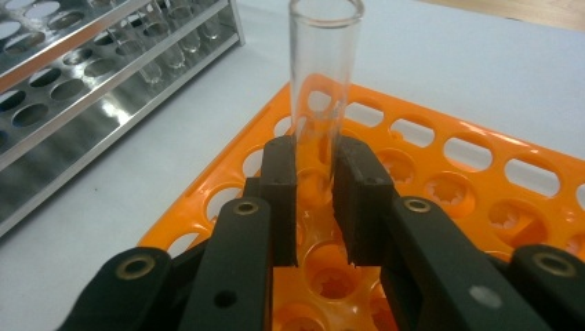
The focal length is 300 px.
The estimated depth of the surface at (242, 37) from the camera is 0.252 metres.
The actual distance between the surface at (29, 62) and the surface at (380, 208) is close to 0.172 metres.
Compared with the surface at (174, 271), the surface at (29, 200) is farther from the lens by 0.104 metres.
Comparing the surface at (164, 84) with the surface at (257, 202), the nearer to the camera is the surface at (257, 202).
